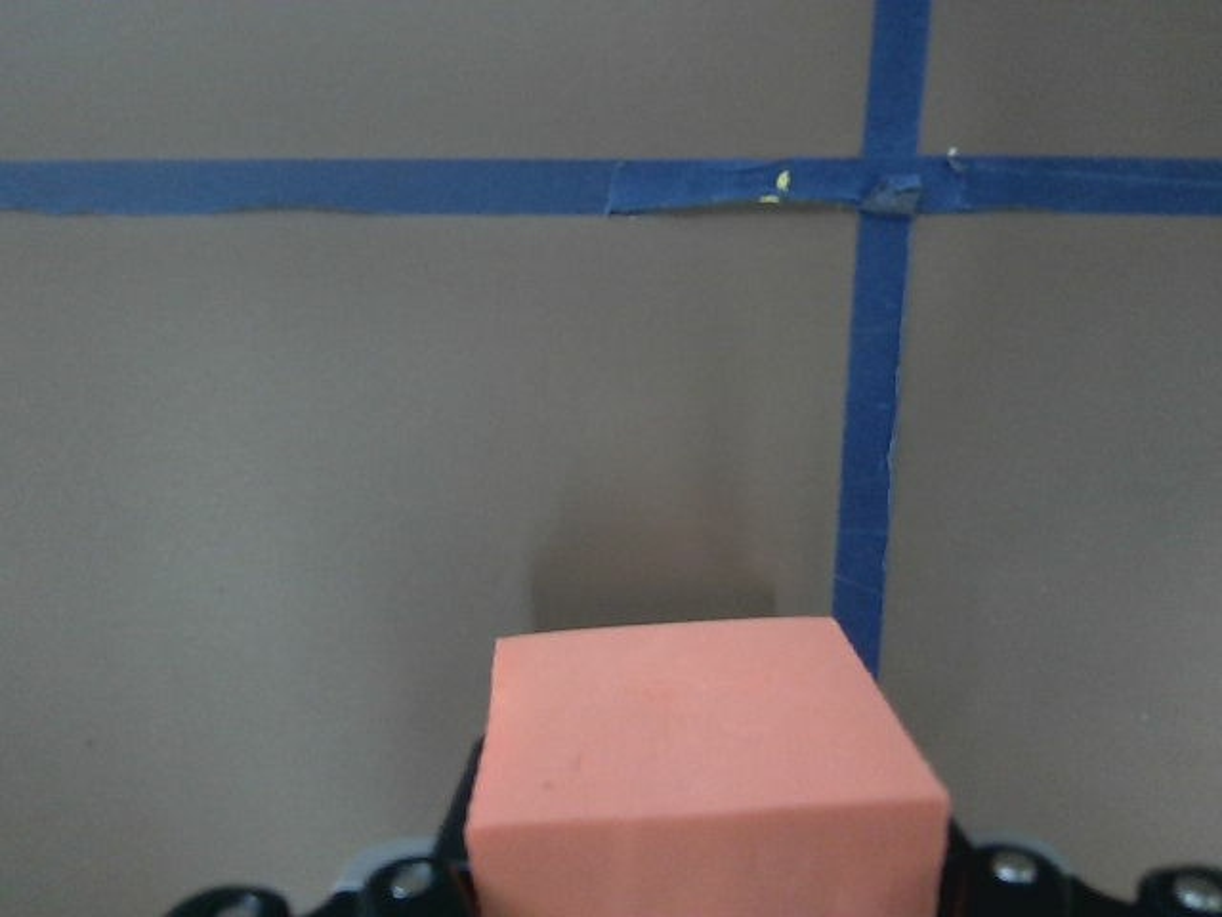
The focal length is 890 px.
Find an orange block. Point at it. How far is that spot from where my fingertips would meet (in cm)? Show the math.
Where the fingertips would meet: at (681, 781), depth ~ 16.0 cm
Orange block: at (711, 768), depth ~ 11.9 cm
Forward = object depth - fingertip depth = 11.9 - 16.0 = -4.1 cm
Right of the fingertips ~ 0.1 cm
Down from the fingertips ~ -1.7 cm
Total distance = sqrt(forward**2 + right**2 + down**2) = sqrt((-4.1)**2 + 0.1**2 + (-1.7)**2) = 4.4 cm
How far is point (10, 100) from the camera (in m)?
0.160
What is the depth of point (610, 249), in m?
0.161
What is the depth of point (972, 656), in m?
0.173
